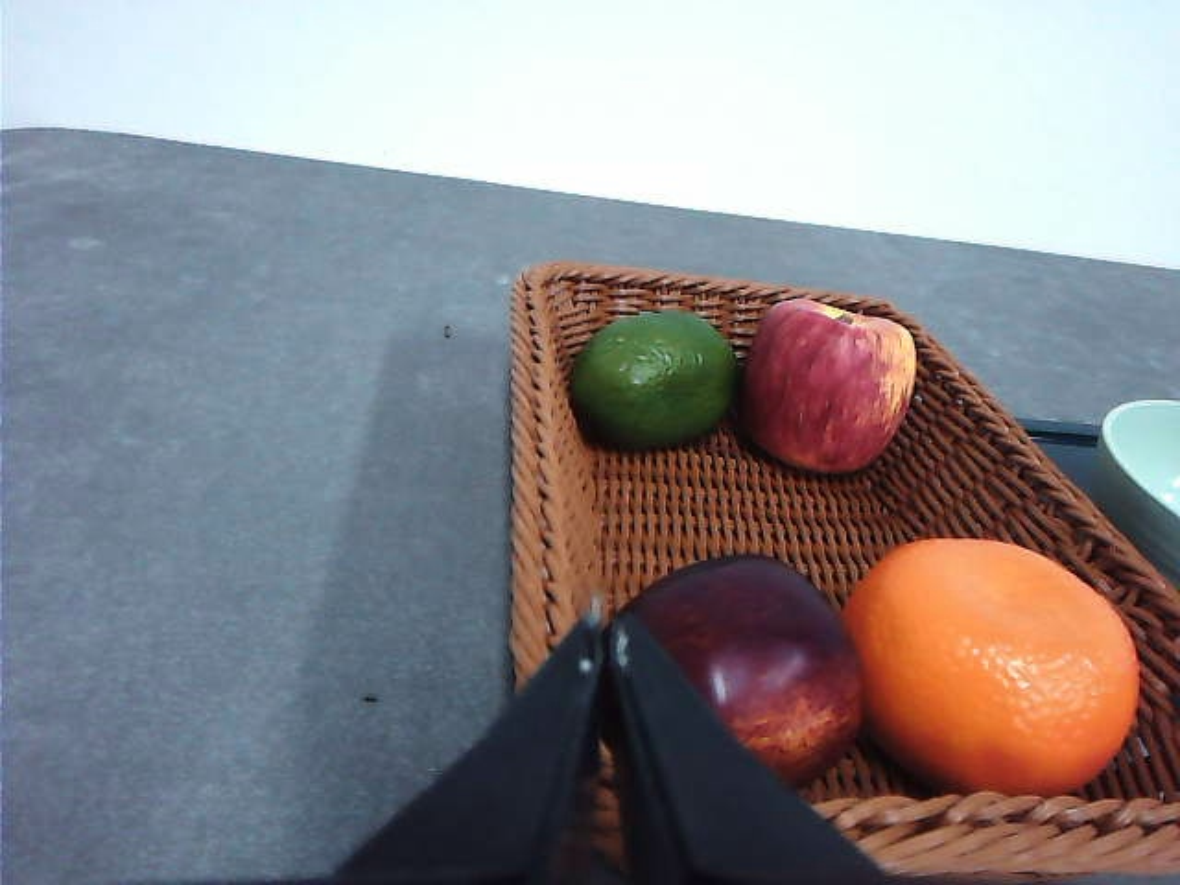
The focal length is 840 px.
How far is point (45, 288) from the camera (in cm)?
42.9
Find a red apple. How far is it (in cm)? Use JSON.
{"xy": [830, 384], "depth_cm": 33.6}
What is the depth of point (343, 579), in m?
0.29
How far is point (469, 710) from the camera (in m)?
0.25
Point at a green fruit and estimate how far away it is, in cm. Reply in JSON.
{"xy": [653, 380], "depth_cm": 33.7}
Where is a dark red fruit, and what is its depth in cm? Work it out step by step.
Location: (758, 660)
Edges: (688, 568), (851, 744)
Span in the image = sqrt((851 - 688)^2 + (744 - 568)^2) = 240 px
Actual span: about 5.8 cm
Distance = focal length * actual span / span in the image = 840 * 5.8 / 240 = 20.3 cm
